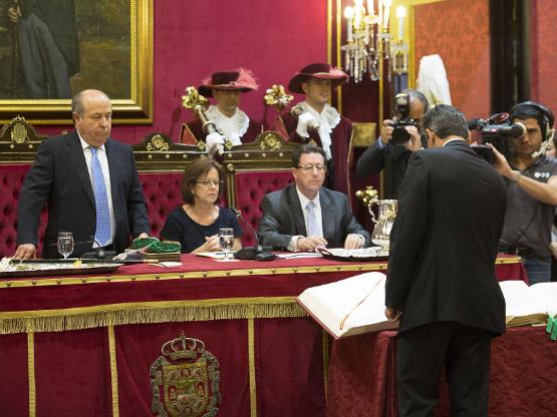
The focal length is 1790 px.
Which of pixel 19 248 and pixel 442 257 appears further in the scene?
pixel 19 248

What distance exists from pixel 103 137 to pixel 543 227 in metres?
2.45

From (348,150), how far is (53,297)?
682 centimetres

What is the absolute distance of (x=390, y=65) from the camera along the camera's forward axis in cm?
1500

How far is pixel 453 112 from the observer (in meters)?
6.60

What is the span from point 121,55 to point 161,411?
6312mm

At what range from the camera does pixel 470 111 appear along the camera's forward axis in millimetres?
15942

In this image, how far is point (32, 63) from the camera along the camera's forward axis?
1329 centimetres

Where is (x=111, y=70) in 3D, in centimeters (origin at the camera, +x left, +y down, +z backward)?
(127, -105, -1367)

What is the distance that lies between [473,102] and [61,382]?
893 cm

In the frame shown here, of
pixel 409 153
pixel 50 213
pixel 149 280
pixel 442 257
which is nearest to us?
pixel 442 257

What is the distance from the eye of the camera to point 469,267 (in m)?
6.28

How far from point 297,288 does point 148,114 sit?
5.90 metres

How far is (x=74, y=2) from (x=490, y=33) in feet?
13.6

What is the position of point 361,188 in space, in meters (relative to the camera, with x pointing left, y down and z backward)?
(-0.70, -0.16, -15.00)

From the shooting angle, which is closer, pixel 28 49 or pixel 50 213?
pixel 50 213

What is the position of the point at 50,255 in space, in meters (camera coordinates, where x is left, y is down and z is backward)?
(1.20, 0.24, -9.39)

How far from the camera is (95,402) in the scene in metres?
7.67

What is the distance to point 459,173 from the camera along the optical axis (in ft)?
20.5

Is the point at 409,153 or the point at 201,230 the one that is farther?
the point at 409,153

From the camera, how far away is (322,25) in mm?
14849

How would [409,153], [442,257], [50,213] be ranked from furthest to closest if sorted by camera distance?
[409,153]
[50,213]
[442,257]

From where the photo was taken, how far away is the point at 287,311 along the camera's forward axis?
322 inches
